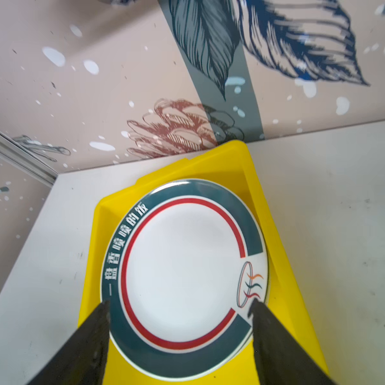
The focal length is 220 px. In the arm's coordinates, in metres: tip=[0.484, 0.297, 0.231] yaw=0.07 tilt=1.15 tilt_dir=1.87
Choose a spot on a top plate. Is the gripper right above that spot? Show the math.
Top plate: at (184, 277)
Where the gripper would land: (265, 339)
Gap right in the picture ~ -0.067 m
Gap up in the picture ~ 0.057 m
Picture right, in the arm's axes = (cos(yaw), sin(yaw)) = (cos(0.07), sin(0.07)) = (0.998, 0.070)
Picture up, in the arm's axes = (-sin(yaw), cos(yaw)) = (-0.070, 0.998)
Move = gap right * picture right + gap up * picture up = -0.067 * (0.998, 0.070) + 0.057 * (-0.070, 0.998) = (-0.071, 0.052) m
Target = tip + move = (0.484, 0.297) + (-0.071, 0.052) = (0.413, 0.349) m
Length of the move = sqrt((-0.071)**2 + 0.052**2) = 0.088 m
Lined up (within 0.02 m)? 0.088 >= 0.02, so no
